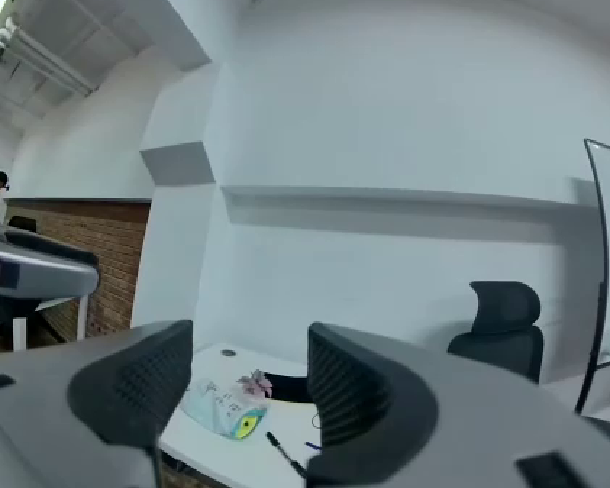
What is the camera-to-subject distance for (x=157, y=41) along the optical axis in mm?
645

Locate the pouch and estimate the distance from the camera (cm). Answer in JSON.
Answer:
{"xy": [222, 409], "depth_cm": 42.9}

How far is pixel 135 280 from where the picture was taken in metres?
1.150

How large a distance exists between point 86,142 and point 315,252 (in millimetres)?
2322

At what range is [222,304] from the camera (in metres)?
1.010

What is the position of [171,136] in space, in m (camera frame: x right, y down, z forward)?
(-0.589, -0.484, 0.790)

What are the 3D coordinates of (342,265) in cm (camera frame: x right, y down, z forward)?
(16.2, 9.4, 96.1)

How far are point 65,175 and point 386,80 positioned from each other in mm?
2768

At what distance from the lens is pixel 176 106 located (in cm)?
81.9

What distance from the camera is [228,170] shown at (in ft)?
3.036

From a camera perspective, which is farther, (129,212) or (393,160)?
(129,212)

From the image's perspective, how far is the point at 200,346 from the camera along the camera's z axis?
85.9cm

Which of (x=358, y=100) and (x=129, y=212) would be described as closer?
(x=358, y=100)

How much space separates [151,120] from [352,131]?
1006 mm

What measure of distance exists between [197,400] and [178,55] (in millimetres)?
1464

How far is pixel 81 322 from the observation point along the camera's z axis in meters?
1.109

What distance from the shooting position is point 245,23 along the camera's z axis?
1065mm

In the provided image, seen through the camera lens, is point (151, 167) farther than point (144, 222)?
No
